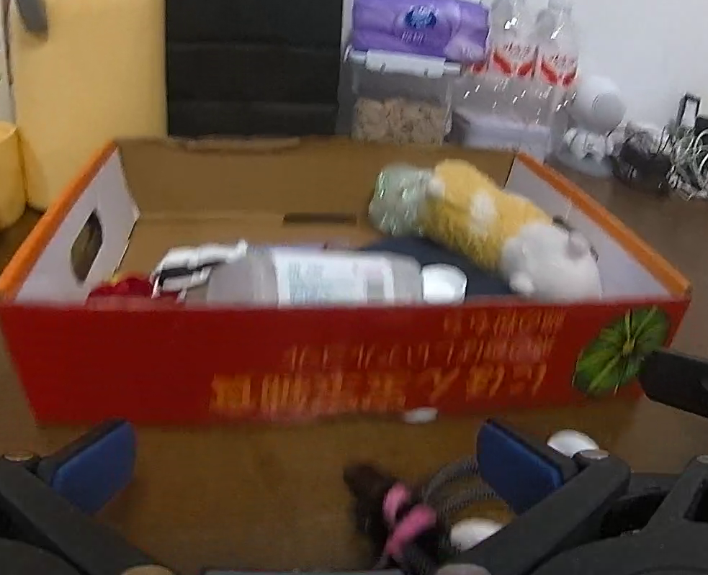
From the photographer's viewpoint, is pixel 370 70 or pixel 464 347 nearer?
pixel 464 347

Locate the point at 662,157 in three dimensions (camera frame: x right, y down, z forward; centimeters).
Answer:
(43.7, -18.0, 65.3)

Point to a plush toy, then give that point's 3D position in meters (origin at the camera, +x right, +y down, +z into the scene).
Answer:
(484, 234), at (0.080, -0.032, 0.324)

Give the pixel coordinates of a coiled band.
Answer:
[463,490]

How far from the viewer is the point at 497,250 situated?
0.325m

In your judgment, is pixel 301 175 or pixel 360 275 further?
pixel 301 175

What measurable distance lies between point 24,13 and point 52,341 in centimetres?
27.5

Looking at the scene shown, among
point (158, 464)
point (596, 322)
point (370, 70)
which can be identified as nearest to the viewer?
point (158, 464)

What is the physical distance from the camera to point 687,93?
0.693m

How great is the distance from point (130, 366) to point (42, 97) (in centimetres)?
28.4

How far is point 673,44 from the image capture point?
2.133 feet

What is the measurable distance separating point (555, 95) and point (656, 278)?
438mm

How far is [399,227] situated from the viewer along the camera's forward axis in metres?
0.375

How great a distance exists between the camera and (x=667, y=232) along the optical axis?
0.518m

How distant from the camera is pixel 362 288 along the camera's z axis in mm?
225

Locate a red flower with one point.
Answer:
(119, 289)

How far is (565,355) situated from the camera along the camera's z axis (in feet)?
0.777

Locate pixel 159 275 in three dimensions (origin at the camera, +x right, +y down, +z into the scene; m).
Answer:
(-0.095, -0.006, 0.251)

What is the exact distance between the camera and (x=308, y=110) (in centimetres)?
53.3

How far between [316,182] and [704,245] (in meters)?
0.432

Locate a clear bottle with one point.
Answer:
(311, 278)

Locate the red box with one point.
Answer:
(348, 355)
